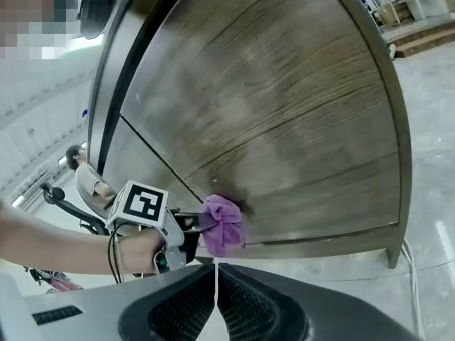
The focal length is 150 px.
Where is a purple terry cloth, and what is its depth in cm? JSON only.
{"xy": [228, 234], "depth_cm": 30.8}
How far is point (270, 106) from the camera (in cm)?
16.5
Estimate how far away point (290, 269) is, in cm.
46.6
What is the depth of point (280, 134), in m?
0.18
